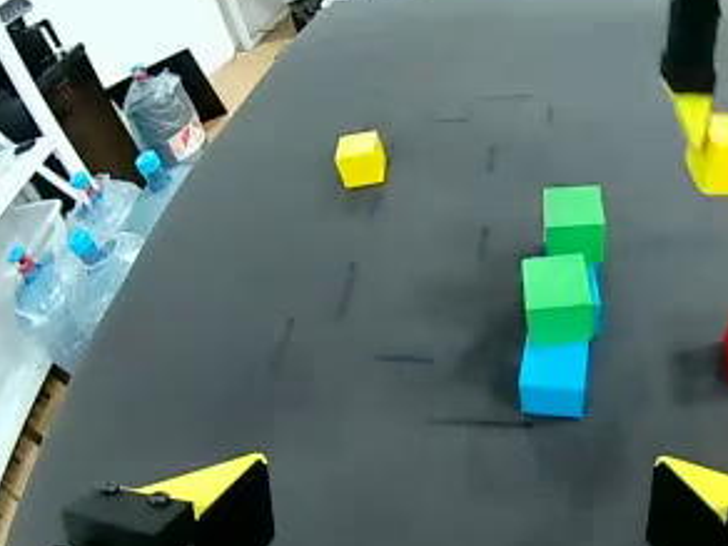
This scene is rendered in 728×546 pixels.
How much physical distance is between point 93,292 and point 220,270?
902 millimetres

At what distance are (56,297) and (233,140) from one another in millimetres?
891

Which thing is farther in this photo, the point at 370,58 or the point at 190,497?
the point at 370,58

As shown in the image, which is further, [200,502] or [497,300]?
[497,300]

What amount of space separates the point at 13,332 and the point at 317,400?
58.37 inches

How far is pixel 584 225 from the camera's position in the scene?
0.777ft

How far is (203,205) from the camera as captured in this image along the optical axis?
0.458 metres

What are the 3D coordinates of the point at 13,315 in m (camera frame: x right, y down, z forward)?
(-1.072, 0.123, 1.329)

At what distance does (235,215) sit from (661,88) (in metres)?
0.389

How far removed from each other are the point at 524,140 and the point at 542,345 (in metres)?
0.212

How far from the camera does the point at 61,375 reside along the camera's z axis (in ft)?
4.707

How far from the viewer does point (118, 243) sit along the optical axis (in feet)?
3.789

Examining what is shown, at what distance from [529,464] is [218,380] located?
195mm

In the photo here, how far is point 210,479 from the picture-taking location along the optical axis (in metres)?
0.096

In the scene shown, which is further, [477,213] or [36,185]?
[36,185]

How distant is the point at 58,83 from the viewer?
4.961ft

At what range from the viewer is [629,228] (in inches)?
11.82

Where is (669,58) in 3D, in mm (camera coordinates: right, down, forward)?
(128, -95, 185)

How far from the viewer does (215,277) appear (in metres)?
0.386

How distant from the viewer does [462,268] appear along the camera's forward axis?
1.053ft

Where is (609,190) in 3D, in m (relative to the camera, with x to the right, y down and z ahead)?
(0.166, -0.057, 0.328)

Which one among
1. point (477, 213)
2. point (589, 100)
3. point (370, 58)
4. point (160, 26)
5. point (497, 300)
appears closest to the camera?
point (497, 300)

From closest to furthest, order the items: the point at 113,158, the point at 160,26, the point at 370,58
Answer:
the point at 370,58, the point at 113,158, the point at 160,26
